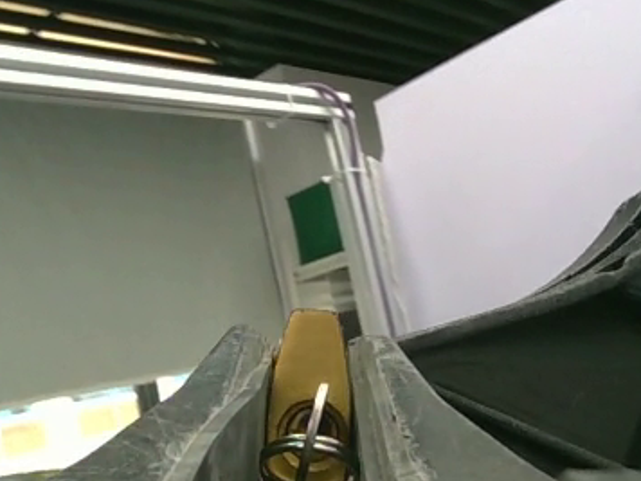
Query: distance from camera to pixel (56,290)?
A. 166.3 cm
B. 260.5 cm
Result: B.
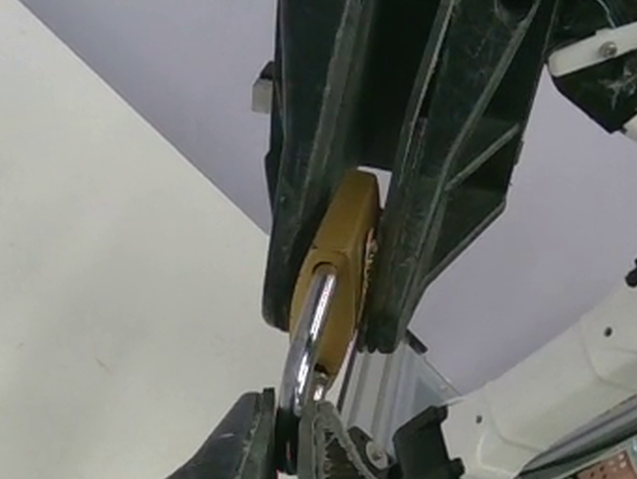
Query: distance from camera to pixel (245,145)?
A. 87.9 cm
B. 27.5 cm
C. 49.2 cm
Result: A.
